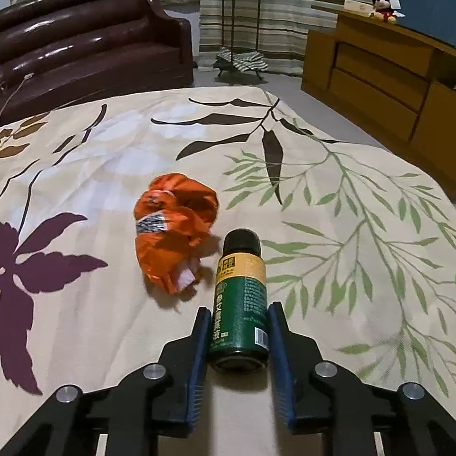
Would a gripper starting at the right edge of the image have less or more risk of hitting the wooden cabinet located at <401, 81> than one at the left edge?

More.

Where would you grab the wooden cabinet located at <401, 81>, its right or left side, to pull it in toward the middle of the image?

Left.

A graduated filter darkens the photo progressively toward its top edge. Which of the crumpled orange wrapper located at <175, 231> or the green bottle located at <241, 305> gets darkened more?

The crumpled orange wrapper.

